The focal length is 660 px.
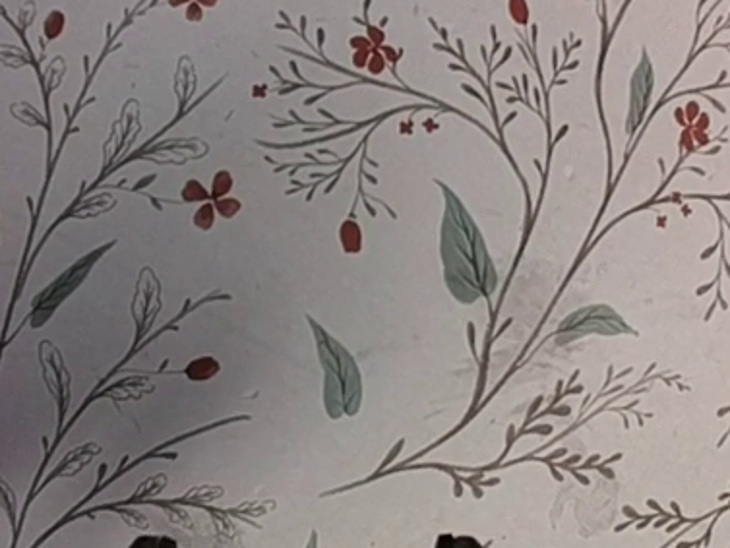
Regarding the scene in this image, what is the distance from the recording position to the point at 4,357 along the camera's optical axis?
0.487ft

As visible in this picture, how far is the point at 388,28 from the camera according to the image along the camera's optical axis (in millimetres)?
169

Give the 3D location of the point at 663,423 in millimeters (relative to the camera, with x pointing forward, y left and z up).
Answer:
(182, -90, -45)

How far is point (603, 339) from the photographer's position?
17.8 cm

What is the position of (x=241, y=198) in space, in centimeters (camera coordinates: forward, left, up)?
(16.1, 3.1, 1.9)

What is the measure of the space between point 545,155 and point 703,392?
0.292ft

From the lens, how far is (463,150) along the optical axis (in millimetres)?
172

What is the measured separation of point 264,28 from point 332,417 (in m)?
0.102

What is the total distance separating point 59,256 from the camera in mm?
152

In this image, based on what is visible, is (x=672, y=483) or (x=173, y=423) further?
(x=672, y=483)

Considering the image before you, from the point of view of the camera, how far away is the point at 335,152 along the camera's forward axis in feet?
0.543

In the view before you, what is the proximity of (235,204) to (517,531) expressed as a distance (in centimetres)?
11.7

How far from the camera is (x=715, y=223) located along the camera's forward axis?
18.7cm

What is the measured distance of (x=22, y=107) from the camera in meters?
0.150

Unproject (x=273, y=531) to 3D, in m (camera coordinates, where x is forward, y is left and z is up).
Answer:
(0.160, 0.022, -0.066)

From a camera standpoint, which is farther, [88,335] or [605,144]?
[605,144]

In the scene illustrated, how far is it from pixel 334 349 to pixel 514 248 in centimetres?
5.5

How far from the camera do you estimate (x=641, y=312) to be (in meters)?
0.181

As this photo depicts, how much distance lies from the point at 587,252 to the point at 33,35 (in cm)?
16.2
